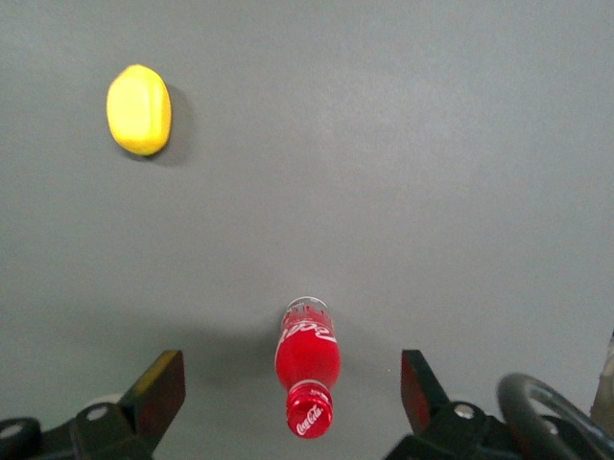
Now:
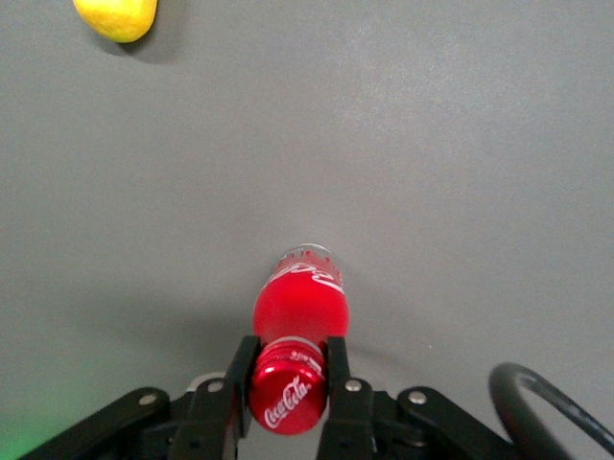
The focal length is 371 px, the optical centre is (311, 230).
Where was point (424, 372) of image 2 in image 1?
[384, 391]
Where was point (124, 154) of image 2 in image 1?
[146, 235]
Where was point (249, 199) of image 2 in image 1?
[245, 266]
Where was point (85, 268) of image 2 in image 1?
[117, 324]
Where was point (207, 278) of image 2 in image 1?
[214, 327]
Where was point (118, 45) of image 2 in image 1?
[142, 156]
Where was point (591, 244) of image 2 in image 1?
[501, 288]
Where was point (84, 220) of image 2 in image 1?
[115, 287]
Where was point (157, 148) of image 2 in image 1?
[172, 229]
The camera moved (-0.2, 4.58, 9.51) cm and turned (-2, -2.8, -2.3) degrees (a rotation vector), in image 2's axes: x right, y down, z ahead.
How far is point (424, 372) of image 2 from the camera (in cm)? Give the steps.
In image 1: (384, 391)
Lens distortion: small
Corrected for the turn = (384, 391) rotated by (2, 2.8, 2.3) degrees = (396, 381)
Disparity in x = 396 - 424 = -28 px
Pixels from centre = 396 - 311 = 85 px
Depth = (focal length * move right - pixels from centre * move ahead) / disparity = (371 * (-0.2) - 85 * 9.51) / (-28) = (-74.2 - 808.35) / (-28) = -882.55 / (-28) = 31.5 cm
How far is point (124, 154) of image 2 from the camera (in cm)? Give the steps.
In image 1: (146, 235)
Lens distortion: small
Corrected for the turn = (146, 235) rotated by (2, 2.8, 2.3) degrees = (167, 216)
Disparity in y = 216 - 154 = 62 px
Pixels from centre = 216 - 230 = -14 px
Depth = (focal length * move down - pixels from centre * move ahead) / disparity = (371 * 4.58 - (-14) * 9.51) / 62 = (1699.18 - (-133.14)) / 62 = 1832.32 / 62 = 29.6 cm
